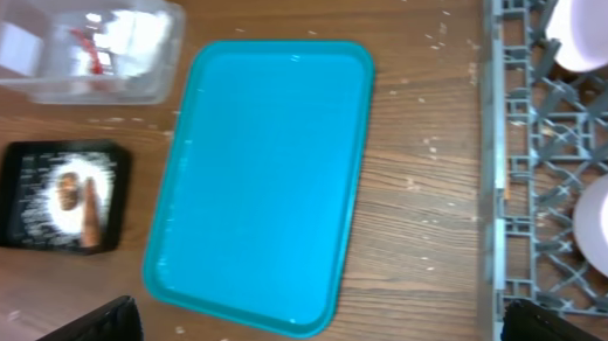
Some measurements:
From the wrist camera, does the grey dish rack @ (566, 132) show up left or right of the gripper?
Right for the grey dish rack.
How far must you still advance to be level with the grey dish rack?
Estimated 33.7 centimetres.
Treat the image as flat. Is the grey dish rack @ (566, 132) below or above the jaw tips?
The grey dish rack @ (566, 132) appears above the jaw tips in the image.
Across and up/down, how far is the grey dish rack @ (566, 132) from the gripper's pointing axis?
Move the gripper 27.4 centimetres right and 5.6 centimetres down.
